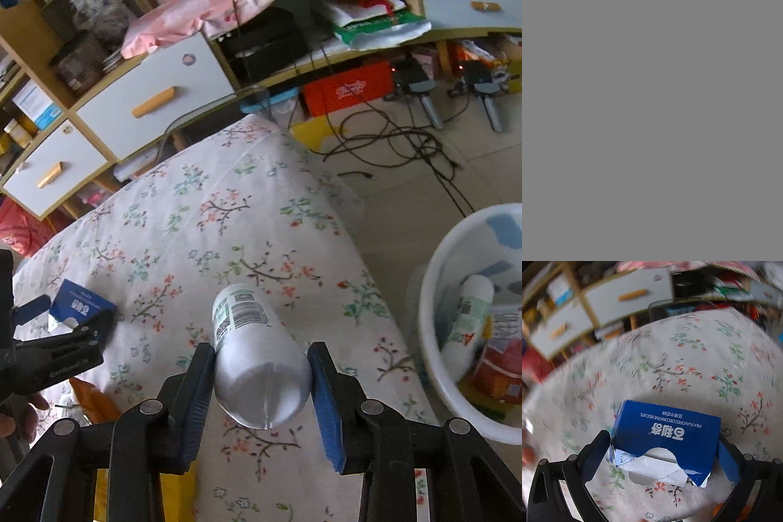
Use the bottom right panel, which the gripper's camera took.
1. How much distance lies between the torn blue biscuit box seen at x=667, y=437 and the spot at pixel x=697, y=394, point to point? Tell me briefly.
Somewhere around 6 cm.
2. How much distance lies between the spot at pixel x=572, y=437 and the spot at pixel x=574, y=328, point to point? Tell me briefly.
Somewhere around 55 cm.
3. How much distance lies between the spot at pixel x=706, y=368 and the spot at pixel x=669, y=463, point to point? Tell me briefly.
Somewhere around 11 cm.
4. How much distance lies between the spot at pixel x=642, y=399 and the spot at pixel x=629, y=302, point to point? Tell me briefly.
Somewhere around 49 cm.
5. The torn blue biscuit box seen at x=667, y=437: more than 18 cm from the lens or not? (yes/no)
No.
